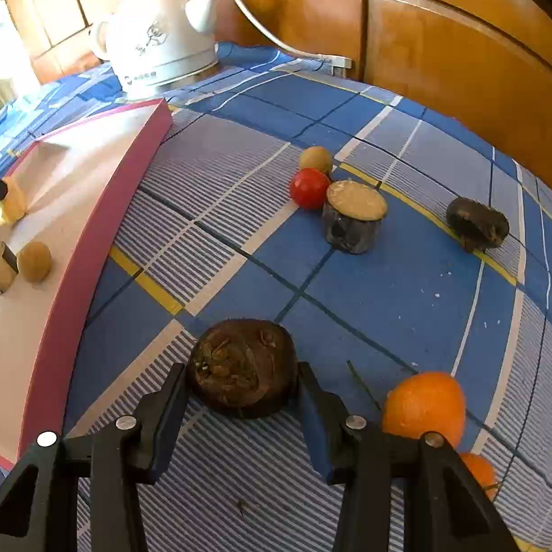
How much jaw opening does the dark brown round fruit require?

Roughly 1.7 in

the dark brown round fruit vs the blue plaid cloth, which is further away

The blue plaid cloth

